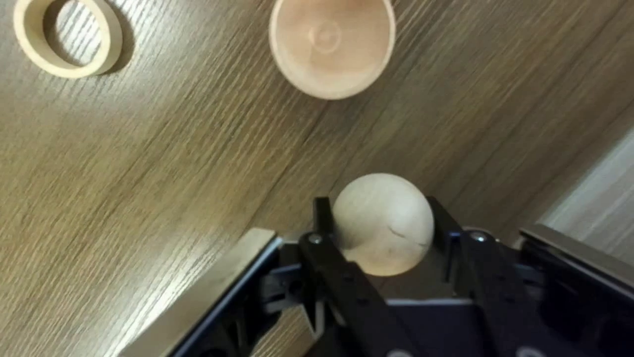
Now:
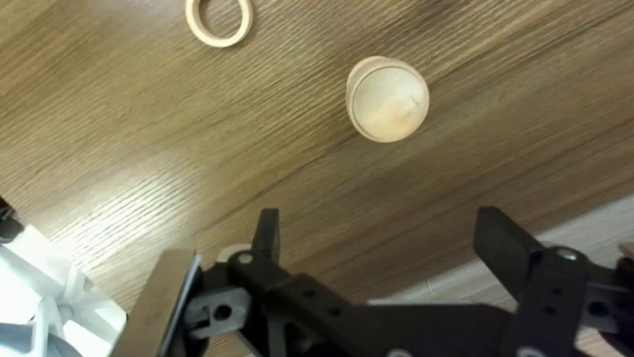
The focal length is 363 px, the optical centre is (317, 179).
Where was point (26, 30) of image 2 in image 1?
out of view
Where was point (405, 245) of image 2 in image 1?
hidden
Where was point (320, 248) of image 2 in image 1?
hidden
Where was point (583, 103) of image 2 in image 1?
out of view
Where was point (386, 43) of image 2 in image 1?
out of view
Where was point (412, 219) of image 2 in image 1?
hidden
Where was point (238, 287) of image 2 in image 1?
on the gripper
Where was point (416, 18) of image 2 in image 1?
out of view
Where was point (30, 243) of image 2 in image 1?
out of view
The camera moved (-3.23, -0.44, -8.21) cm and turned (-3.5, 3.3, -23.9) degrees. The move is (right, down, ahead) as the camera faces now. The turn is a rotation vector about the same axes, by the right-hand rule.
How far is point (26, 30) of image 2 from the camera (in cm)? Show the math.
Same point in image 1: out of view, so can't triangulate
Depth ≈ 25.8 cm
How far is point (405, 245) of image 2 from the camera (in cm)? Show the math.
Same point in image 1: hidden, so can't triangulate
Depth ≈ 33.1 cm
